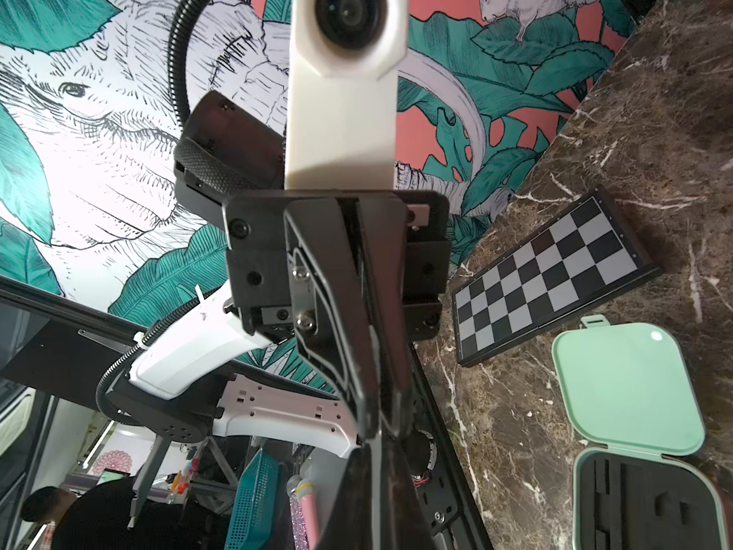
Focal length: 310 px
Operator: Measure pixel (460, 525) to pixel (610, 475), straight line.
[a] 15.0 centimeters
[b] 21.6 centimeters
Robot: [b]
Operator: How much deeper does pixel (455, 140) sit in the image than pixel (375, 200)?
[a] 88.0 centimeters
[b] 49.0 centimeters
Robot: [b]
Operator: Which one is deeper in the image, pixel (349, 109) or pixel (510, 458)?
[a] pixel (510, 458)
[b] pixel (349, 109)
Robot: [a]
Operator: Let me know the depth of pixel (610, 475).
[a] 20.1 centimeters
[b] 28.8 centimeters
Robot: [b]
